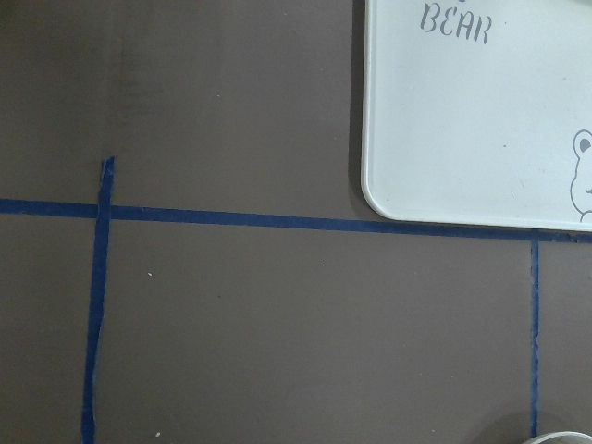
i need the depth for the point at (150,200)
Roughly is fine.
The point at (150,200) sits about 31 cm away.
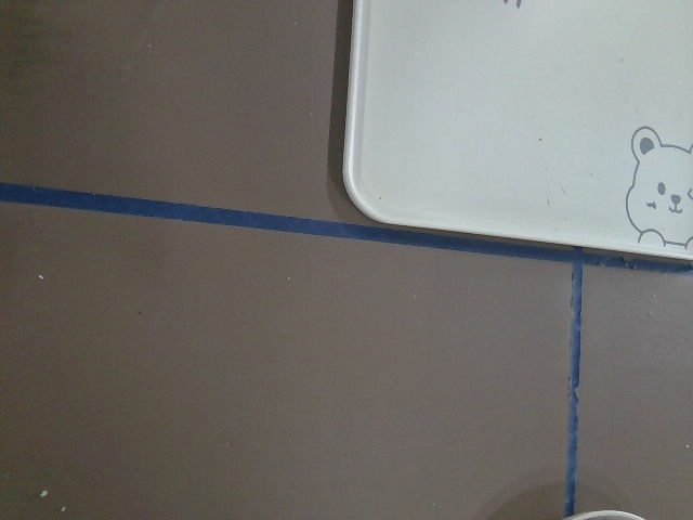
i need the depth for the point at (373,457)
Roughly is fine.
The point at (373,457) sits about 33 cm away.
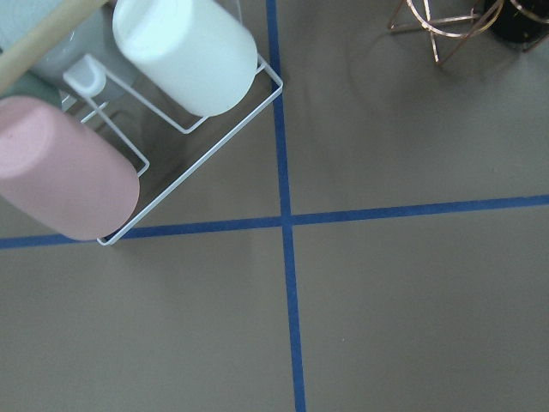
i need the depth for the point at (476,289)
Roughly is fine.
The point at (476,289) sits about 38 cm away.
